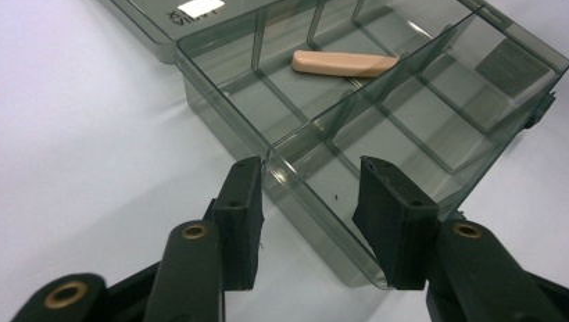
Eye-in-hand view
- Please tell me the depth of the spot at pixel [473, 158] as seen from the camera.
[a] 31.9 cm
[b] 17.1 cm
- b
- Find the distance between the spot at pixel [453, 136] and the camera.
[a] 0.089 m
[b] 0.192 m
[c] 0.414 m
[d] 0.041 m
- b
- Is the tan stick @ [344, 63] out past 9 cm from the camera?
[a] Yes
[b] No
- a
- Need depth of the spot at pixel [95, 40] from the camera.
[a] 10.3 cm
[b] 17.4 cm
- b
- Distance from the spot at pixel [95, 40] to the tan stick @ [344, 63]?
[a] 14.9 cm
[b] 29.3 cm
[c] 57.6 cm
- a
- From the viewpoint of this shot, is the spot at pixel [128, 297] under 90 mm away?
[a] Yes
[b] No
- a
